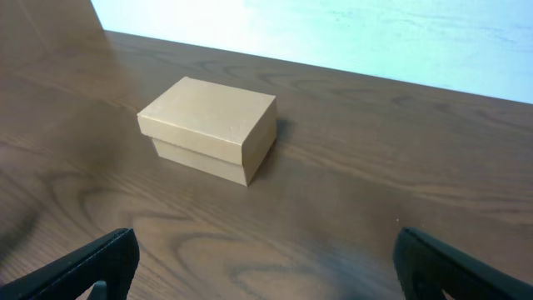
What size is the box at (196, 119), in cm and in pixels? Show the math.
True size ≈ 22.0 cm
Opposite edges: (150, 104), (270, 144)
Size in the image = sqrt((270 - 150)^2 + (144 - 104)^2) = 126 px
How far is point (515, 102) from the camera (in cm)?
58.9
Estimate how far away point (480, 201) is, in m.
0.42
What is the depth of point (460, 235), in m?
0.38
